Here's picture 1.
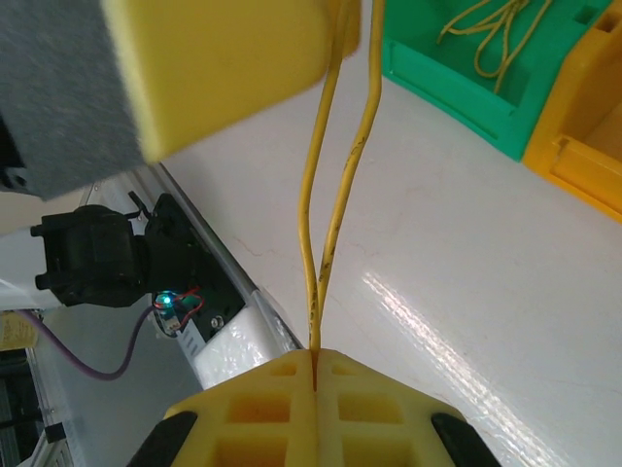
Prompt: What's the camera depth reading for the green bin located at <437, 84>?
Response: 0.231 m

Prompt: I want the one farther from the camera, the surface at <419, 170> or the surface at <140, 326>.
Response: the surface at <140, 326>

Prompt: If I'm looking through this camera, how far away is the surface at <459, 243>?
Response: 0.256 m

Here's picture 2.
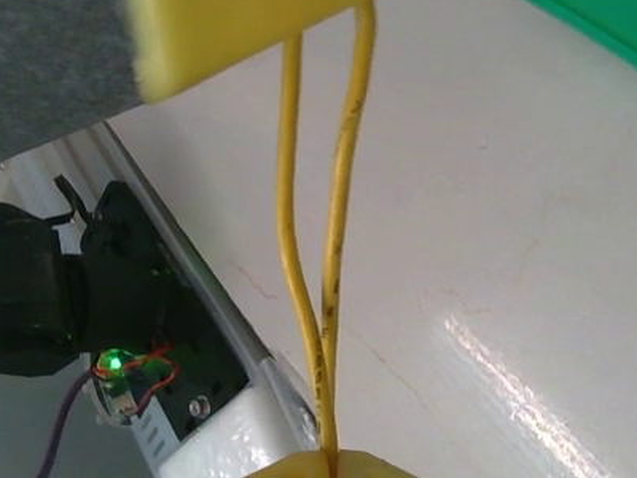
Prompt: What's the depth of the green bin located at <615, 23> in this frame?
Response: 0.209 m

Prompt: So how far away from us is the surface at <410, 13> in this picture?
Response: 0.308 m

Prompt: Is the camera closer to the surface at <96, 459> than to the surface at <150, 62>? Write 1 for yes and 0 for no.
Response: 0

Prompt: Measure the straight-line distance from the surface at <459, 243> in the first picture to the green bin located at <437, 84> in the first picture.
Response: 0.103 m

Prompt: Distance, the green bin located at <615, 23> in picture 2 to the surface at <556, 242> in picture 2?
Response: 0.085 m

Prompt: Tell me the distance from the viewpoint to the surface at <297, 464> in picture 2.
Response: 0.084 m

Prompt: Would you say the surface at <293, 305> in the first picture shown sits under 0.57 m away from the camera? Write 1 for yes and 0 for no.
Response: 1

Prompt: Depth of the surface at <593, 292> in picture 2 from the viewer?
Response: 0.241 m

